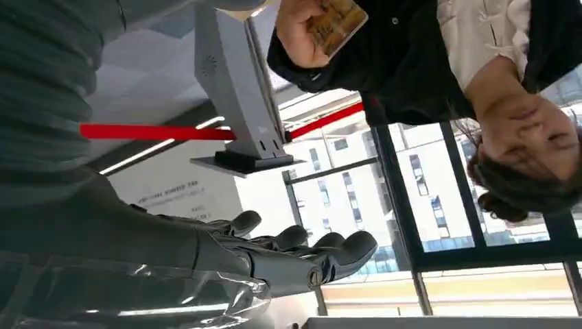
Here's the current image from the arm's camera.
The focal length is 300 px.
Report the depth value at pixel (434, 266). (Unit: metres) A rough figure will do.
approx. 3.1 m
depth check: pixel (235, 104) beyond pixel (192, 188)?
no
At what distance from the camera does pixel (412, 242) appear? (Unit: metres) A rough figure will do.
approx. 3.1 m
